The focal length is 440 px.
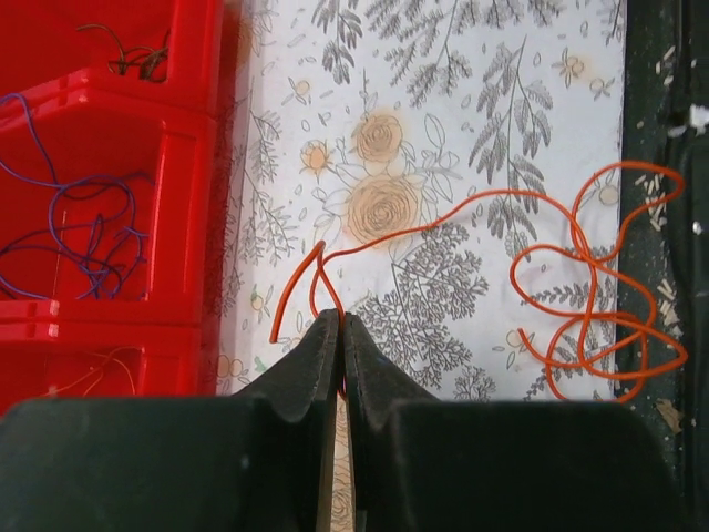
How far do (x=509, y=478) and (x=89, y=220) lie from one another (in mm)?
359

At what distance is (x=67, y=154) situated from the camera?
0.899ft

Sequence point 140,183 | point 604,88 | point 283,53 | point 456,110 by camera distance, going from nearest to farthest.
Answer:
point 604,88 → point 456,110 → point 283,53 → point 140,183

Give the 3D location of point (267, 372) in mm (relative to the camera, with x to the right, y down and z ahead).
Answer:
(-16, 22, 91)

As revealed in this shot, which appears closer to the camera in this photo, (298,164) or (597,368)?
(597,368)

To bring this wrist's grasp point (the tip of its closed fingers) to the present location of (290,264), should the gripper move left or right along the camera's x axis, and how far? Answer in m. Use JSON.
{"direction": "left", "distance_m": 0.030}

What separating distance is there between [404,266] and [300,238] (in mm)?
64

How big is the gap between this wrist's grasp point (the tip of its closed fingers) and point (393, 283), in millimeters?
74

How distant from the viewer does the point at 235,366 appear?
0.250m

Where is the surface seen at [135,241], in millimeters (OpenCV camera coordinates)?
(-144, -20, 297)

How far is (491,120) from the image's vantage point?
211mm

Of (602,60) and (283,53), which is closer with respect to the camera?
(602,60)

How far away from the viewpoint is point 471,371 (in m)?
0.196

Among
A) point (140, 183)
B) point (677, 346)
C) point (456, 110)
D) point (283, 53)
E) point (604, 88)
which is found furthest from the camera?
point (140, 183)

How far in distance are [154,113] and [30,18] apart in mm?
180

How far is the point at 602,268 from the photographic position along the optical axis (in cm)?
18.0

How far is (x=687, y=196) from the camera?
177 millimetres

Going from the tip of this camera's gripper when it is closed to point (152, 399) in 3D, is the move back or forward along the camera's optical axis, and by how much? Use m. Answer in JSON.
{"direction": "back", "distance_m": 0.115}

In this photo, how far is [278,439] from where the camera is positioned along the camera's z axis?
0.039 meters

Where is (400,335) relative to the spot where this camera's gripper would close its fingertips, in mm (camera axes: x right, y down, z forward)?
(28, 14, 63)

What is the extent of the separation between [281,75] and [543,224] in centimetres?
18.1

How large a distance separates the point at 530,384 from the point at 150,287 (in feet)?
0.620

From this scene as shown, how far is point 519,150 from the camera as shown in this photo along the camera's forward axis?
20.3 cm

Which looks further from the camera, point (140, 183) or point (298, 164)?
point (140, 183)

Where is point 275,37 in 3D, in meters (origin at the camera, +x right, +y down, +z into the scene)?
(-0.046, -0.151, 0.279)

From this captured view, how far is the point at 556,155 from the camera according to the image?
0.196 metres

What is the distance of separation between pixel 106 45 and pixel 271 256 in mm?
247
